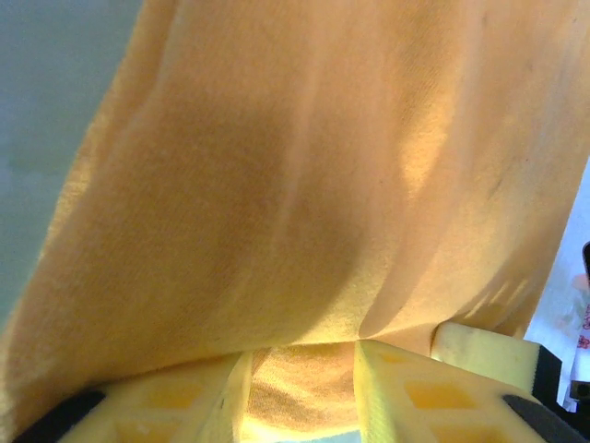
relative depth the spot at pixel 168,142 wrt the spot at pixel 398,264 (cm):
-4.3
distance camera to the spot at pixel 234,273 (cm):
7.9
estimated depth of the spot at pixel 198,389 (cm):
6.6
